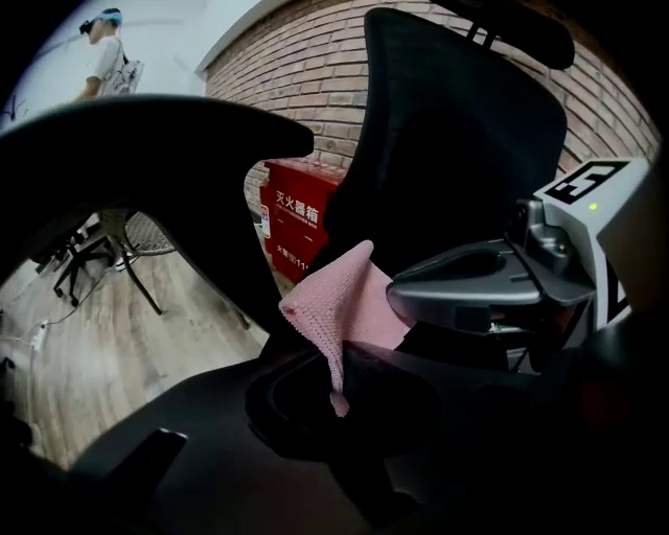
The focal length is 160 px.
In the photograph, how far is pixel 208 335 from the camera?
50.7cm

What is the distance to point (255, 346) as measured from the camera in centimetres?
52.6

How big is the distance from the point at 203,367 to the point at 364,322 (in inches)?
26.57

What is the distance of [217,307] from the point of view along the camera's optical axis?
60.9 cm

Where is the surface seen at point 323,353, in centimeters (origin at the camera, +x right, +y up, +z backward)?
(-0.7, -5.4, -8.7)

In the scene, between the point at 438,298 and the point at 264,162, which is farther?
the point at 264,162

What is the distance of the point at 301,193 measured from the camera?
490 millimetres

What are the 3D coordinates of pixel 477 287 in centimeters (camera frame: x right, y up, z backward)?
(8.4, -1.4, -7.5)

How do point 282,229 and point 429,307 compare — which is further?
point 282,229

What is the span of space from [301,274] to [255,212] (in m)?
0.833

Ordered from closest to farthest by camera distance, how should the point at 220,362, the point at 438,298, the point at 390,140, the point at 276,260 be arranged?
the point at 438,298
the point at 390,140
the point at 220,362
the point at 276,260

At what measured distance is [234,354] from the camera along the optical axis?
48.3cm

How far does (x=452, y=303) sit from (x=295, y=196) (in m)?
0.546

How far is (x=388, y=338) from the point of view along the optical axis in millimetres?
129

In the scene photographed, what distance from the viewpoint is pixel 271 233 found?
29.23 inches

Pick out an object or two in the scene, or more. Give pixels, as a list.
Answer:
- cloth [340, 308]

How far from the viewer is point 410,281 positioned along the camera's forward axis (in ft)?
0.388

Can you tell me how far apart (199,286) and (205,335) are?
296 mm
